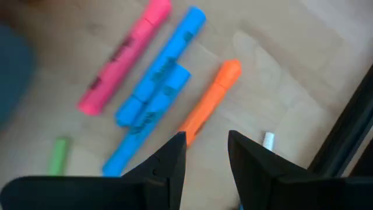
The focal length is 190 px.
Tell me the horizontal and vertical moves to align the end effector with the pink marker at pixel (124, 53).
Left 2.6 inches, up 1.6 inches.

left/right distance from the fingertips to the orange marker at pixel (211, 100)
Right 0.5 inches.

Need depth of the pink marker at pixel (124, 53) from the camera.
6.4 inches.

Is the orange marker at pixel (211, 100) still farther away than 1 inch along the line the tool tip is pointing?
Yes.

